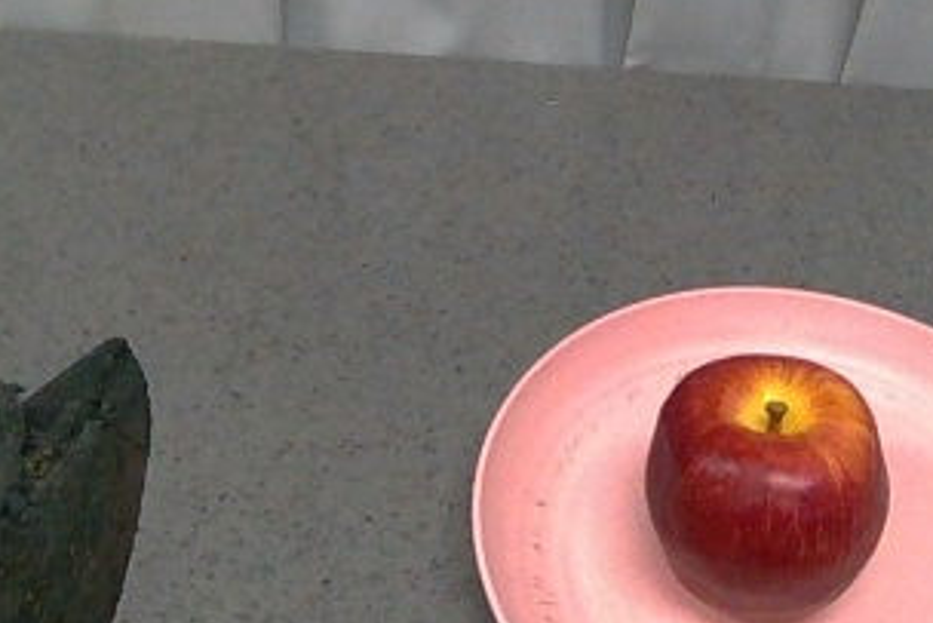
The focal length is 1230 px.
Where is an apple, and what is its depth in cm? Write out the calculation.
Location: (762, 474)
Edges: (646, 489), (888, 489)
Size in the image = 888 − 646 = 242 px
True size ≈ 7.4 cm
Depth = focal length × true size / size in the image = 1230 × 7.4 / 242 = 37.6 cm
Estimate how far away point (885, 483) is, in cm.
37.6
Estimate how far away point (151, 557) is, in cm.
41.3
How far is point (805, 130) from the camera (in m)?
0.676
